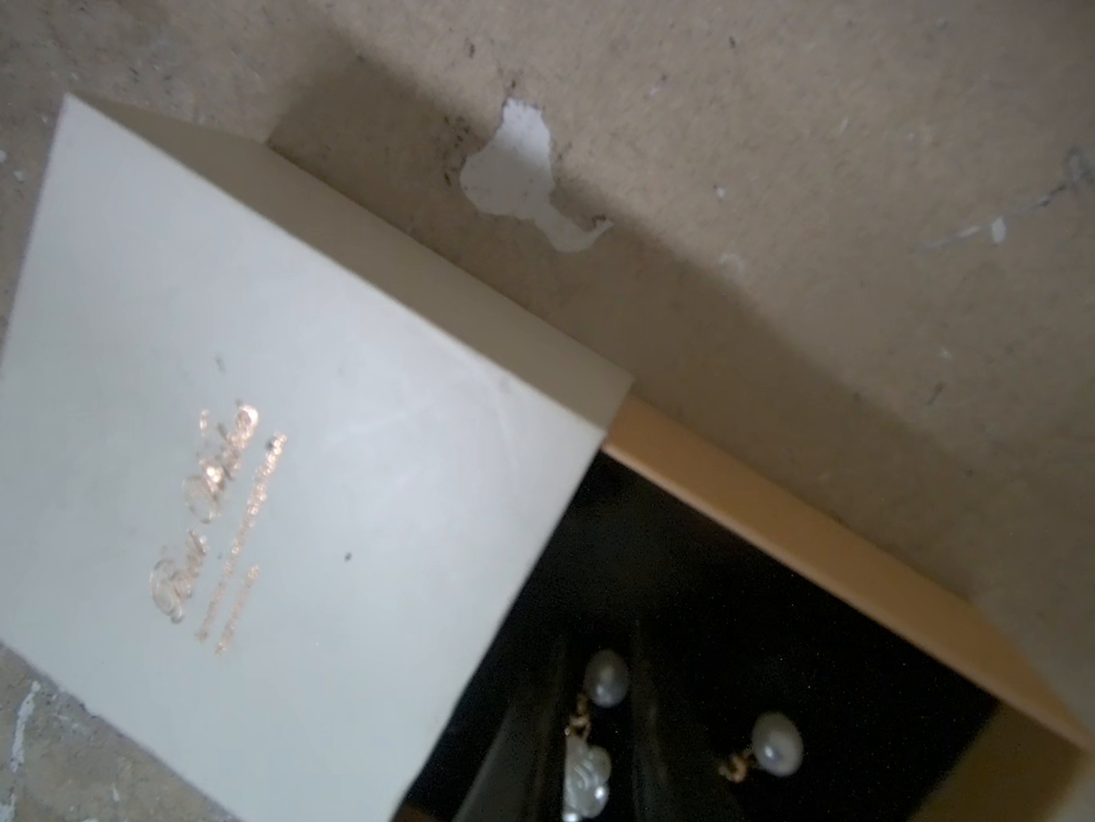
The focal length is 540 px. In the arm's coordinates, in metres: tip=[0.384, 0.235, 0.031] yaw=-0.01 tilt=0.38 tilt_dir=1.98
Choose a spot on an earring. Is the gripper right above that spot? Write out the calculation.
Earring: pixel (586, 763)
Going straight down, the gripper lands at: (614, 603)
Error right in the image ≈ 0.003 m
Error up in the image ≈ 0.007 m, after correcting for the viewing angle (in raw pixels, the point is below the landing spot)
Image right, in the arm's axes = (cos(yaw), sin(yaw)) = (cos(-0.01), sin(-0.01)) = (1.000, -0.010)
Image up, in the arm's axes = (-sin(yaw), cos(yaw)) = (0.010, 1.000)
Move = error right * image right + error up * image up = 0.003 * (1.000, -0.010) + 0.007 * (0.010, 1.000) = (0.003, 0.007) m
Goal = tip + move = (0.384, 0.235) + (0.003, 0.007) = (0.387, 0.242) m
Length of the move = sqrt(0.003^2 + 0.007^2) = 0.008 m
Lined up (within 0.02 m)? 0.008 < 0.02, so yes
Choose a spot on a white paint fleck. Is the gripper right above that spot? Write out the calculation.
White paint fleck: pixel (507, 173)
Going straight down, the gripper lands at: (614, 603)
Error right in the image ≈ -0.022 m
Error up in the image ≈ 0.083 m
Image right, in the arm's axes = (cos(yaw), sin(yaw)) = (cos(-0.01), sin(-0.01)) = (1.000, -0.010)
Image up, in the arm's axes = (-sin(yaw), cos(yaw)) = (0.010, 1.000)
Move = error right * image right + error up * image up = -0.022 * (1.000, -0.010) + 0.083 * (0.010, 1.000) = (-0.021, 0.083) m
Goal = tip + move = (0.384, 0.235) + (-0.021, 0.083) = (0.363, 0.318) m
Length of the move = sqrt((-0.021)^2 + 0.083^2) = 0.086 m
Lined up (within 0.02 m)? 0.086 >= 0.02, so no
